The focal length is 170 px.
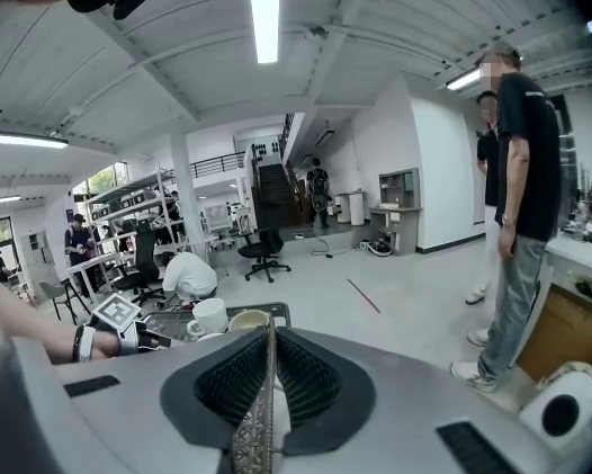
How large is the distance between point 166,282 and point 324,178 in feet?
11.71

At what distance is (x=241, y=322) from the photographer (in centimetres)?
45.6

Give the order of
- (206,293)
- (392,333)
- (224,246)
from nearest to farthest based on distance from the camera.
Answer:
(392,333) → (206,293) → (224,246)

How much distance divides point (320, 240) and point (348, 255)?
59.5 centimetres

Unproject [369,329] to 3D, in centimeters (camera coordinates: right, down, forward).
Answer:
(60.7, 72.7, 122.4)

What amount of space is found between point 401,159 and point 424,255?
5.169 feet

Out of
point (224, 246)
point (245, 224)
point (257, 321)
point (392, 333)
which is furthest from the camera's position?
point (245, 224)

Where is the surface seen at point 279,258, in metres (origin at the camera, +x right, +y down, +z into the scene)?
(-0.295, 0.391, 3.084)

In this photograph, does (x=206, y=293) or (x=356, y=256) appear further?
(x=356, y=256)

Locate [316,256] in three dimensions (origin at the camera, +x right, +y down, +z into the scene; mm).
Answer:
(372, 337, 3011)

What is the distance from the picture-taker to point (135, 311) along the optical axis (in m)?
0.20

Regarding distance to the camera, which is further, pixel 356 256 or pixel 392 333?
pixel 356 256

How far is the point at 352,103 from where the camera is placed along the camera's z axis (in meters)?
2.72

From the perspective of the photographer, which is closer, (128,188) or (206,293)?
(206,293)

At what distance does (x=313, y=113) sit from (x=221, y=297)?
138.57 inches

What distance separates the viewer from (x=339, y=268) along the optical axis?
2.41m

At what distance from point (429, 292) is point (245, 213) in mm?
4659

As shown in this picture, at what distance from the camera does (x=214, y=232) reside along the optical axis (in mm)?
3250

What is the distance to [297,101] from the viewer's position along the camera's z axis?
8.509 feet

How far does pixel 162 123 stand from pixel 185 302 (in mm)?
3172

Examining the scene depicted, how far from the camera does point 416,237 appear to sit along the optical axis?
8.121ft

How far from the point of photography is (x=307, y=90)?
2441 millimetres

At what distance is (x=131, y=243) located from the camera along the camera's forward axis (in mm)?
2325
